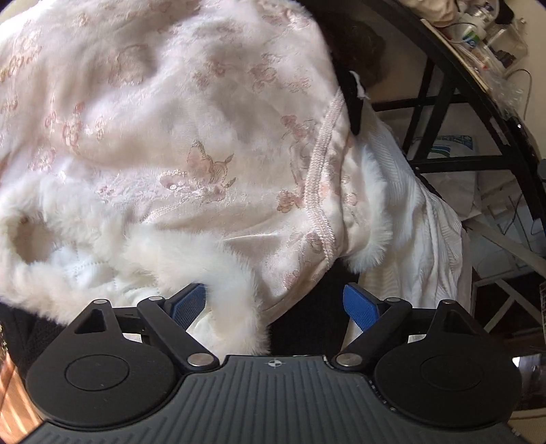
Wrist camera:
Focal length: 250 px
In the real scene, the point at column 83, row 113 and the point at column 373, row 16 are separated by 754 mm, point to point.
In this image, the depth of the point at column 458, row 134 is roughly 702 mm.
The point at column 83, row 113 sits 158 mm from the camera.
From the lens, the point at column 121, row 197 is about 161 mm away.
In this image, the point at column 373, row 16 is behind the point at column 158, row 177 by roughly 326 mm.
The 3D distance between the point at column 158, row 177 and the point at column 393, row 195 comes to 294 mm.
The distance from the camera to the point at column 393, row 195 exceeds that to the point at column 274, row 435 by 288 mm.
